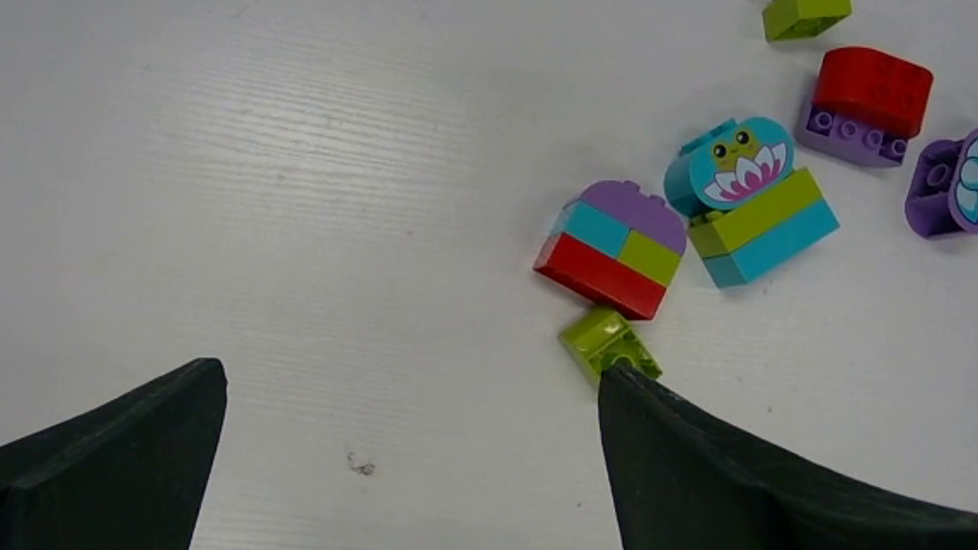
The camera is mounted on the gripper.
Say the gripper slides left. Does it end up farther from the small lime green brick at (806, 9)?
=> yep
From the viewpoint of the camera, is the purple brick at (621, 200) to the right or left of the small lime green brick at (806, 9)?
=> left
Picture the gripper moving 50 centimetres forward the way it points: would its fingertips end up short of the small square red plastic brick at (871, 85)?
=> nope
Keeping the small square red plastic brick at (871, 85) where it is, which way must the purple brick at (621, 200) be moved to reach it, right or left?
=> right
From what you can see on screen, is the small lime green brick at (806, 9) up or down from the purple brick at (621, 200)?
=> up
